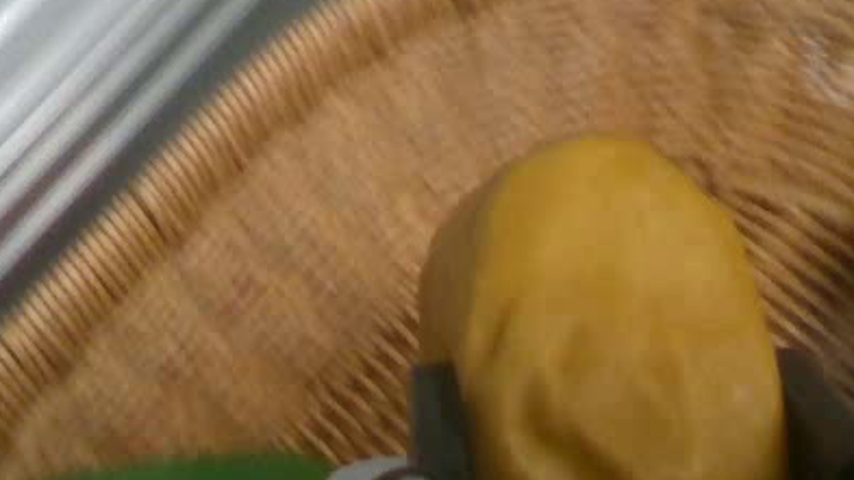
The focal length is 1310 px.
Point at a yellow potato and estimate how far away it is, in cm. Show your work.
Location: (616, 374)
Edge pixels: (477, 442), (771, 350)
Size in the image = sqrt((771 - 477)**2 + (442 - 350)**2) = 308 px
Actual size ~ 3.9 cm
Distance from the camera = focal length * actual size / size in the image = 1310 * 3.9 / 308 = 16.6 cm
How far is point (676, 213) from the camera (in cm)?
18.0
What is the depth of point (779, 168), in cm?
35.0
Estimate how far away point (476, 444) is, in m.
0.17
